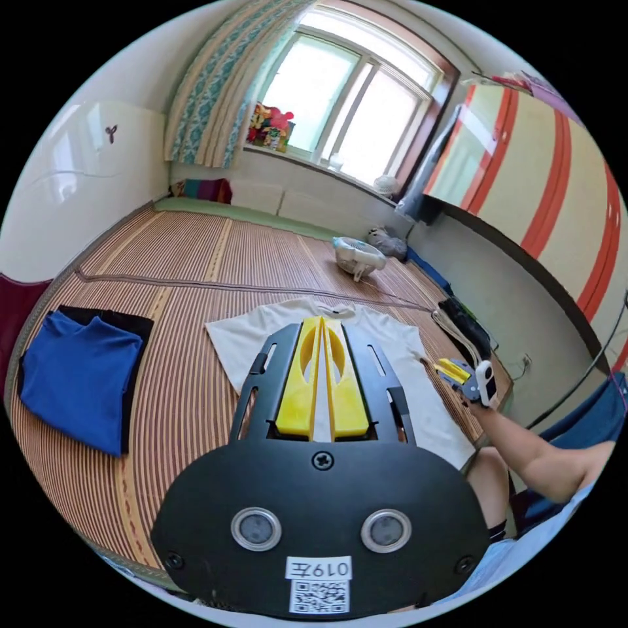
I want to know how far the surface at column 406, row 205 is from the camera.
=> 187.3cm
I want to know how far the surface at column 164, row 398 is from the camera.
=> 37.0cm
I want to know how far the surface at column 207, row 377 is from the camera.
=> 47.1cm
I want to know how far the surface at column 226, row 324 is from the camera.
=> 63.1cm
I want to know how far the surface at column 313, row 183 is from the camera.
=> 177.7cm
I want to know how far the surface at column 203, row 434 is from the camera.
=> 35.7cm
Has the surface at column 411, row 302 got more than 100cm of space between it and the camera?
=> Yes
